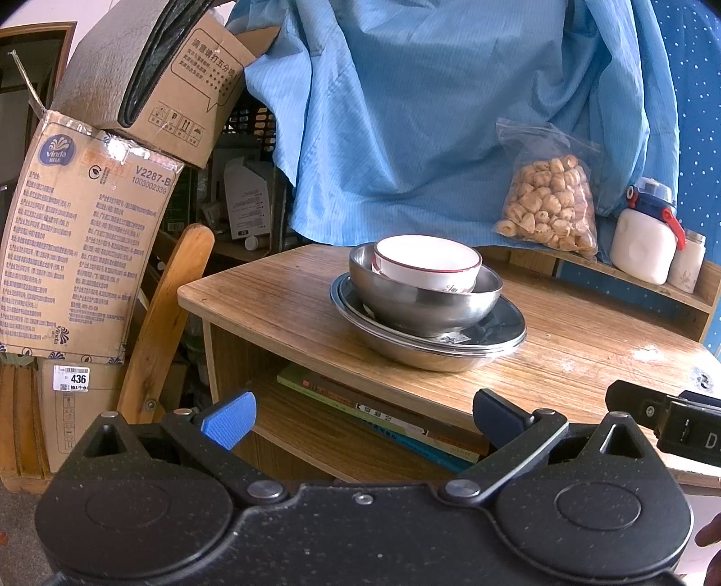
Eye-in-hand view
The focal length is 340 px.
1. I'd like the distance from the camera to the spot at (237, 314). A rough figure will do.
Approximately 27 cm.
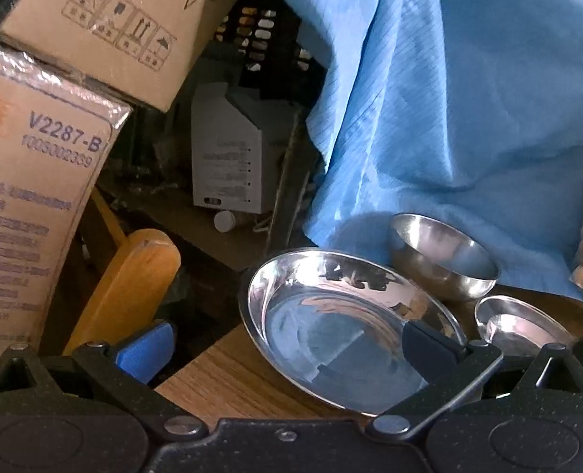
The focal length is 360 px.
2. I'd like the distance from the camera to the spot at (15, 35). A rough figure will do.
Approximately 12 cm.
